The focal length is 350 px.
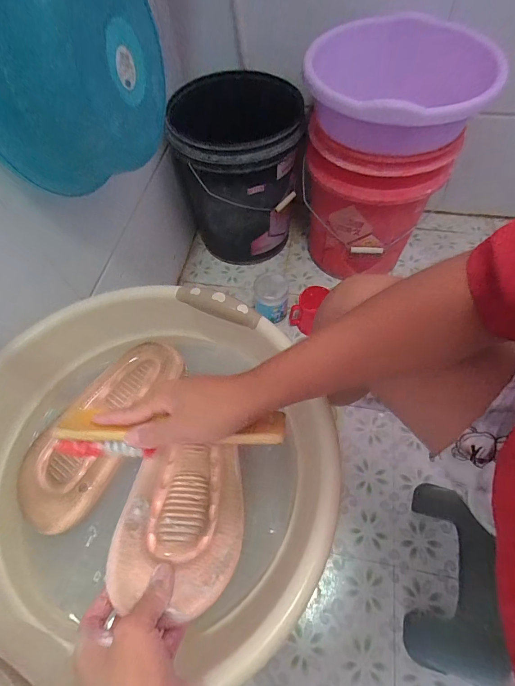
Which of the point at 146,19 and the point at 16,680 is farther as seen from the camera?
the point at 146,19

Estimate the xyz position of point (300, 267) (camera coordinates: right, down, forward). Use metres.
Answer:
(0.131, -0.230, 1.057)

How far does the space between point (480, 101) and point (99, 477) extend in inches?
30.87

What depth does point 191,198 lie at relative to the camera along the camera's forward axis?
89.5cm

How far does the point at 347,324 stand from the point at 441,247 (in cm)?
95.2

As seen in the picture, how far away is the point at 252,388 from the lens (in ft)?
0.909

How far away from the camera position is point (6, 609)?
13.42 inches

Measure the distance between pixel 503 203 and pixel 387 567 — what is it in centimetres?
103.8

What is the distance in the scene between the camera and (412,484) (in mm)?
718

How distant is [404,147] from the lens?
61.7 centimetres

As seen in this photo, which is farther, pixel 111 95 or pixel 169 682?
pixel 111 95

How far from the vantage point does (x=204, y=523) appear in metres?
0.328

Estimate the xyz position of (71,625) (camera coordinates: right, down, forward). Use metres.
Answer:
(-0.192, 0.292, 0.357)

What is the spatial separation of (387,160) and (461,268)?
48.1 centimetres

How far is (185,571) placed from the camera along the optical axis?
0.948ft

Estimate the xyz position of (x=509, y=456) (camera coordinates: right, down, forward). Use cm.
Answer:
(17.1, 7.7, 23.5)

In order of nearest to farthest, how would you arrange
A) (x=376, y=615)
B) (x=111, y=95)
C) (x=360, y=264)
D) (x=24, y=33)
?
(x=24, y=33) → (x=111, y=95) → (x=376, y=615) → (x=360, y=264)

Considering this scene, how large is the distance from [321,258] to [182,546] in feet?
2.814

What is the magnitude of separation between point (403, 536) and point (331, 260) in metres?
0.682

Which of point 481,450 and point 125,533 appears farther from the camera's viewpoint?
point 481,450

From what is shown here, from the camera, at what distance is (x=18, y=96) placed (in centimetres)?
34.9

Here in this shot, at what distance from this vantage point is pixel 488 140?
845mm

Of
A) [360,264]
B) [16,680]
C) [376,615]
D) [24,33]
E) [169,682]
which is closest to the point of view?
[169,682]
